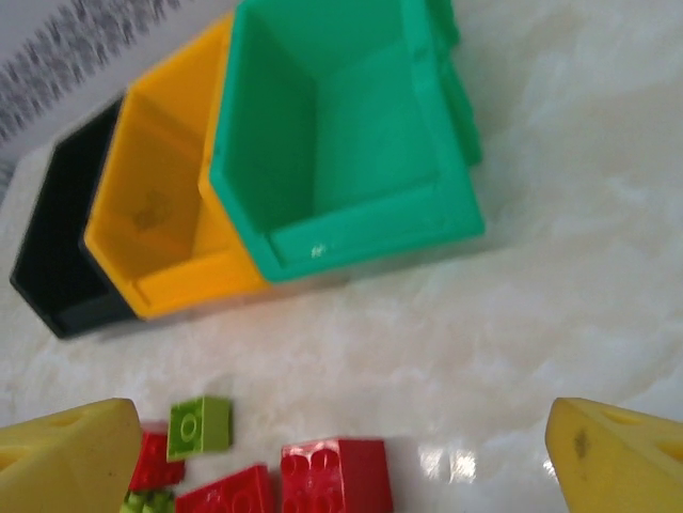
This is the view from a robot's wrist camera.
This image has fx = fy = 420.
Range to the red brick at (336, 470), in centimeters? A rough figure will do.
17
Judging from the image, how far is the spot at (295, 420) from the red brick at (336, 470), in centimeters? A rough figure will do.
7
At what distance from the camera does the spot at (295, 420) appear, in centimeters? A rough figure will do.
23
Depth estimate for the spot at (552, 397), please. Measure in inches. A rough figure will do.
7
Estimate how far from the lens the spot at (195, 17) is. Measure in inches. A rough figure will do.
19
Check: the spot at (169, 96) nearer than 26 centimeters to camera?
No.
